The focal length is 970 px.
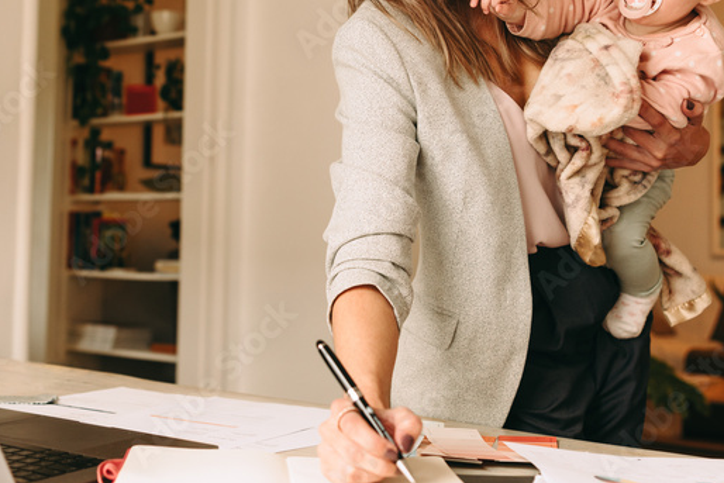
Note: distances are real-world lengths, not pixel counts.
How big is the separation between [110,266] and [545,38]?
4079 millimetres

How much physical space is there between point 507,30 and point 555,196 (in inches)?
10.7

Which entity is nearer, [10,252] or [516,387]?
[516,387]

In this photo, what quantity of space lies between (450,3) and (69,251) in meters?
4.28

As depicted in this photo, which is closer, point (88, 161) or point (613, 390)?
point (613, 390)

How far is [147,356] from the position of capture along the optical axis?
4.84 metres

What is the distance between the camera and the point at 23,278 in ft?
10.5

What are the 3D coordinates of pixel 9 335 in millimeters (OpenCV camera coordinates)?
(-1171, 314, 3159)

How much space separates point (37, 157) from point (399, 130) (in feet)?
14.6

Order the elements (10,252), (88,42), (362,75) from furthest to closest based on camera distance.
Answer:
(88,42) > (10,252) > (362,75)

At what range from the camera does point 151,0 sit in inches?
207

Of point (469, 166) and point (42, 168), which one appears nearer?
point (469, 166)

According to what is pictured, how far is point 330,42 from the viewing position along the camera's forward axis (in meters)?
3.97

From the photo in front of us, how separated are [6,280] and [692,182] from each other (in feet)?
16.8

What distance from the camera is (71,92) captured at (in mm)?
5305

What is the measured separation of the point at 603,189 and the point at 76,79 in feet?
14.3

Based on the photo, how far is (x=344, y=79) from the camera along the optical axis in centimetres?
131

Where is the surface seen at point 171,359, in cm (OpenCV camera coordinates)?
(-94, 58, 475)

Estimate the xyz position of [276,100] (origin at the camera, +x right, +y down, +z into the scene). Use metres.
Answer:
(-0.37, -0.60, 4.13)

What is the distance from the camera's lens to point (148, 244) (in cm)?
516

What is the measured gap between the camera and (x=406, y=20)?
133 centimetres

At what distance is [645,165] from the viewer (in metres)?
1.44

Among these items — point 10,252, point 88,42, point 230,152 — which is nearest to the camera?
point 10,252
